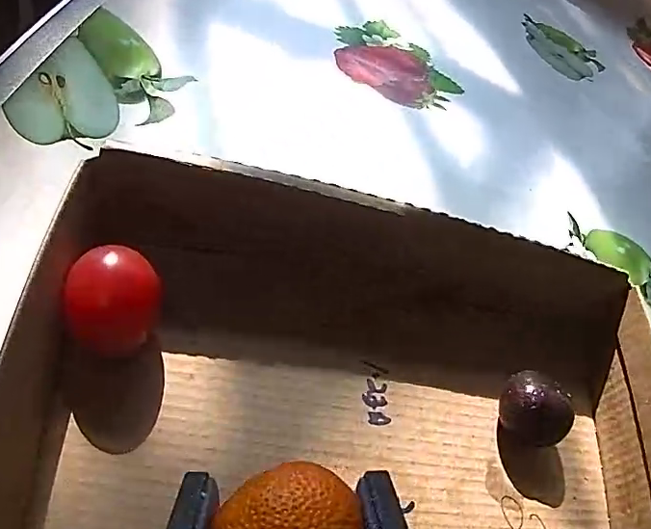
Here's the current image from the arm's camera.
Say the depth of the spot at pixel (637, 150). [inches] 14.3 in
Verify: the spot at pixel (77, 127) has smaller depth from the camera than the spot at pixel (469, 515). No
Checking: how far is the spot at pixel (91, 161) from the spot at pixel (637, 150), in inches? 13.7 in
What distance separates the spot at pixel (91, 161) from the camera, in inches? 6.7 in
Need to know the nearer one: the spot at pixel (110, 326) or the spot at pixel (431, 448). The spot at pixel (110, 326)
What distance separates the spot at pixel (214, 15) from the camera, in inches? 12.0 in
